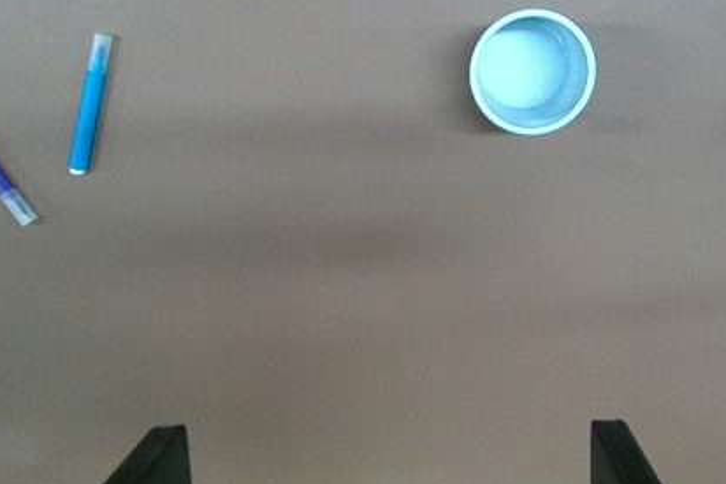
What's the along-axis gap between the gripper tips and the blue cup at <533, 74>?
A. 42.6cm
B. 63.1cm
A
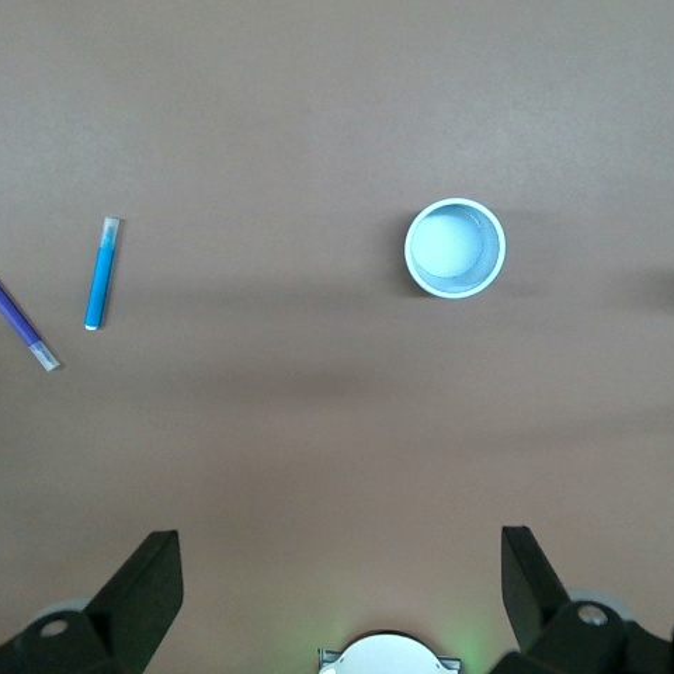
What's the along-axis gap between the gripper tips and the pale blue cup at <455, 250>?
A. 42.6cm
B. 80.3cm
A
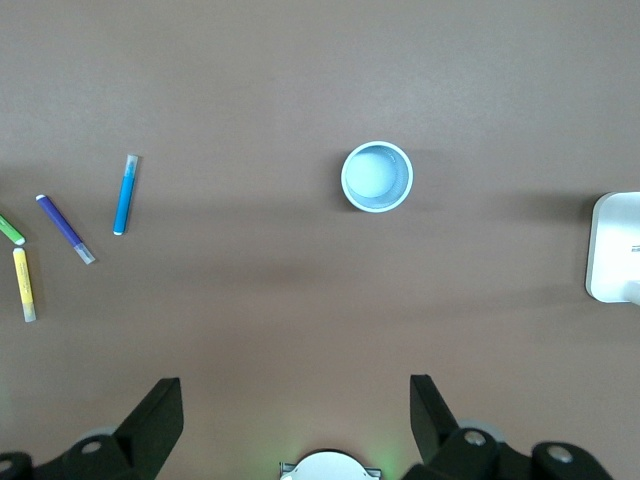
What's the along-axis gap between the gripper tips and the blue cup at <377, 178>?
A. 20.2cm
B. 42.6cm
B
